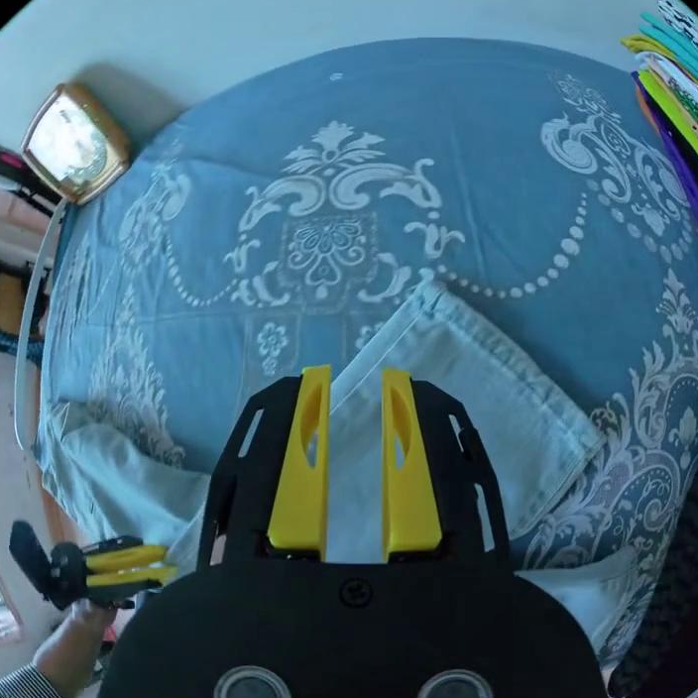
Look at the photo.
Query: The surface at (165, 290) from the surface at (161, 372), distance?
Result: about 17.2 cm
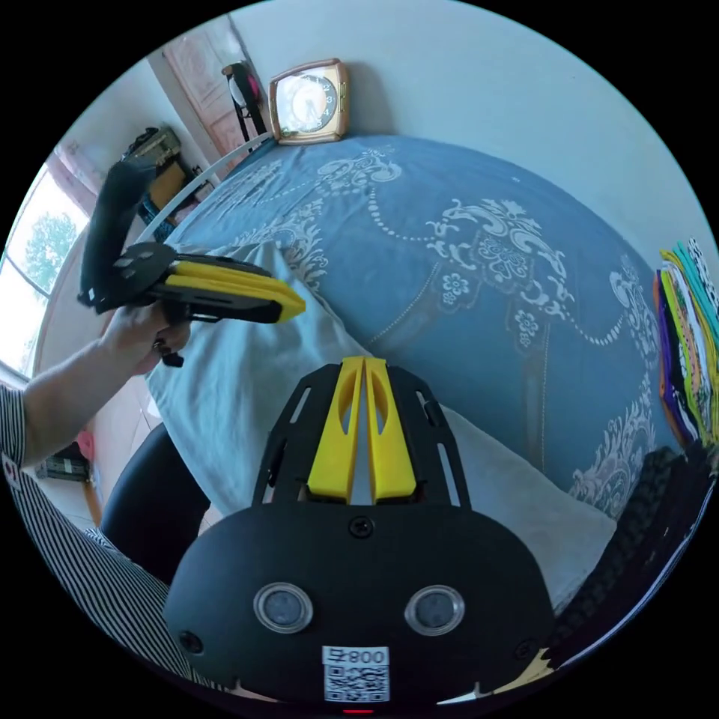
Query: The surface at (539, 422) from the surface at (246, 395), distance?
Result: about 49.7 cm
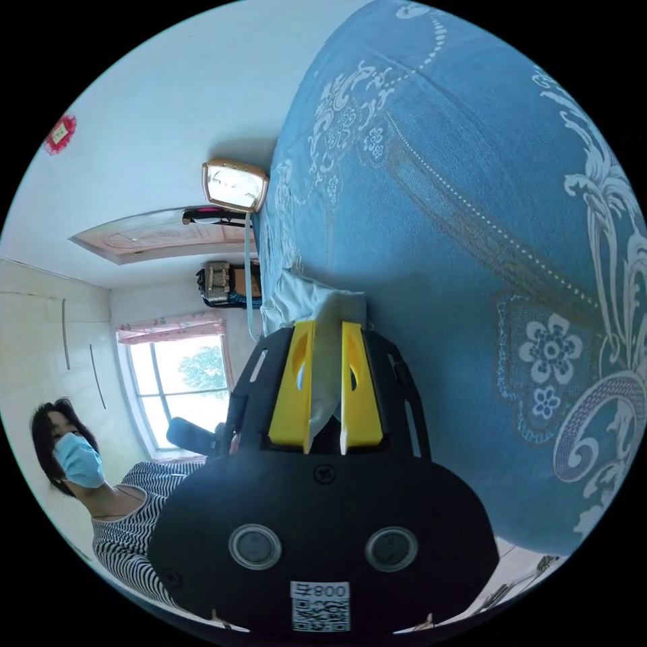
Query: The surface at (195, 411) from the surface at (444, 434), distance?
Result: about 559.1 cm
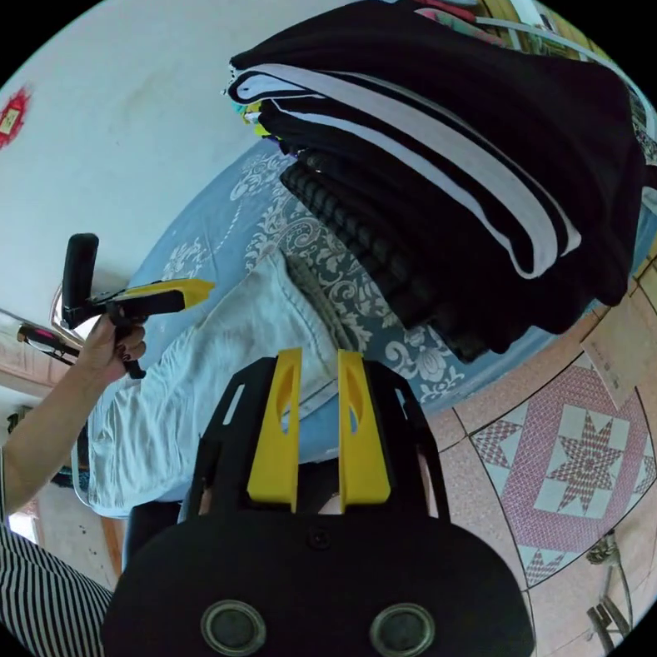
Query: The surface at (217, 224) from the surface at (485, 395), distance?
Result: about 133.0 cm
